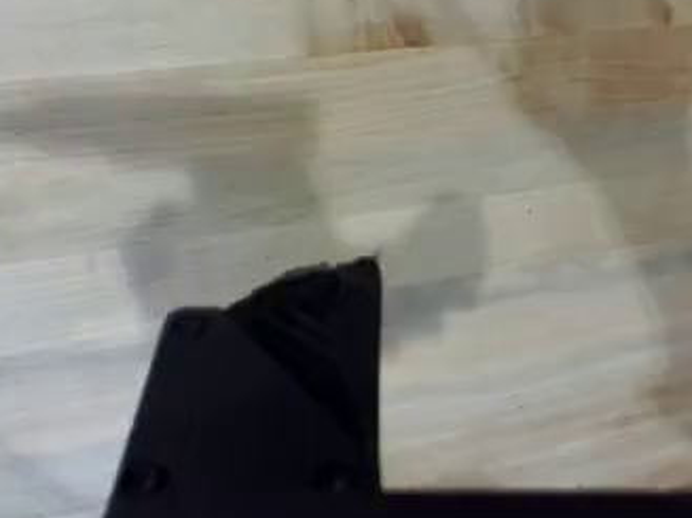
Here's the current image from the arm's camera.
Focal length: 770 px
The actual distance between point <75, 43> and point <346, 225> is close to 17.3 centimetres.
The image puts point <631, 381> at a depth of 49.8 centimetres.
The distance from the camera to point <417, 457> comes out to 47.0 centimetres.
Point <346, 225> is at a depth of 44.3 centimetres.
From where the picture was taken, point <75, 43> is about 40.0 centimetres away.
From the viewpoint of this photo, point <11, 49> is 39.3 centimetres away.
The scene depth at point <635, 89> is 47.6 centimetres.
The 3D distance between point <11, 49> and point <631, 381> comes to 41.4 centimetres.
